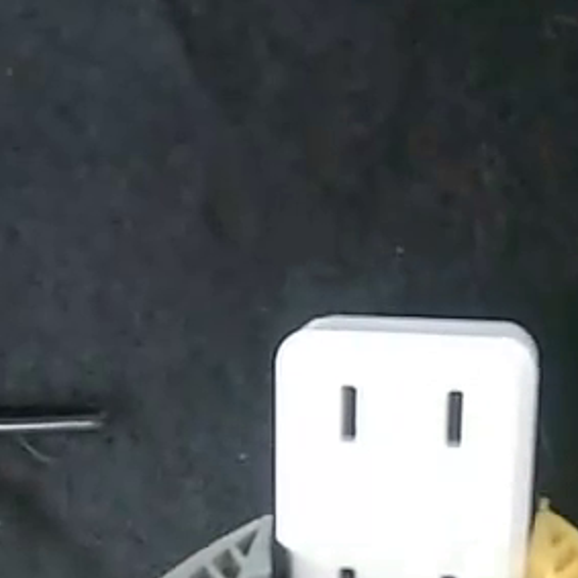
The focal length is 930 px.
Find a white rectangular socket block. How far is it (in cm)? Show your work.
Position in the image: (405, 415)
Edge pixels: (278, 538), (525, 538)
Apparent size = 525 − 278 = 247 px
Physical size ≈ 3.0 cm
Depth = focal length × physical size / apparent size = 930 × 3.0 / 247 = 11.3 cm
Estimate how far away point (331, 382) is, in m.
0.109
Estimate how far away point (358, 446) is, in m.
0.110
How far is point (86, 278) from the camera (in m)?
0.143
